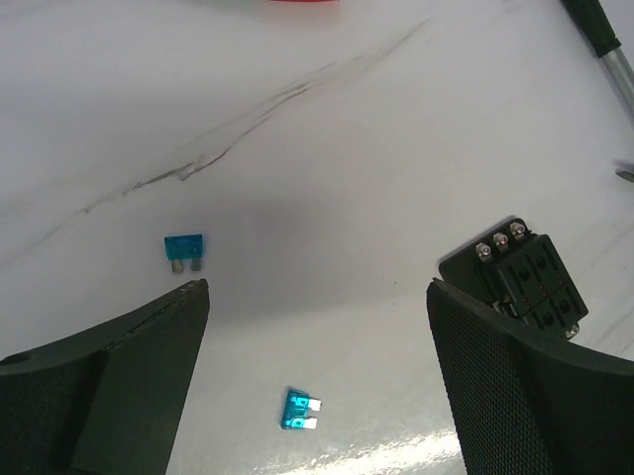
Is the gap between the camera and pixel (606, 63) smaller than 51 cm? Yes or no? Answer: yes
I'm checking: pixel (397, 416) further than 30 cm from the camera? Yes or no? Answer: no
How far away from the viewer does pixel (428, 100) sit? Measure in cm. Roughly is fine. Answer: It's 25 cm away.
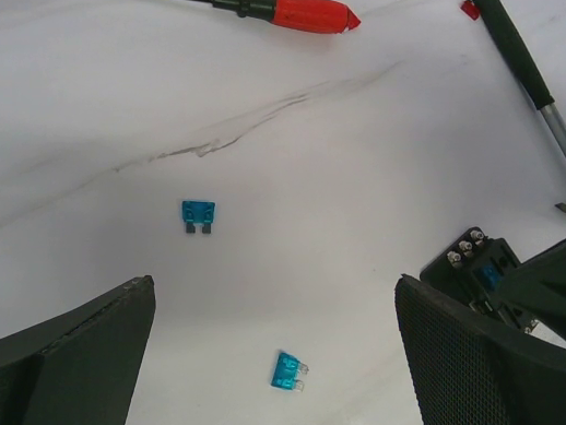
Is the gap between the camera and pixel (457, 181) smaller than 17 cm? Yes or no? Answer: no
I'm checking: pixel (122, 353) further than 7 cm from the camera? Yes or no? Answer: yes
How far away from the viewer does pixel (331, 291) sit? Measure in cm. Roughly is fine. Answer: It's 27 cm away.
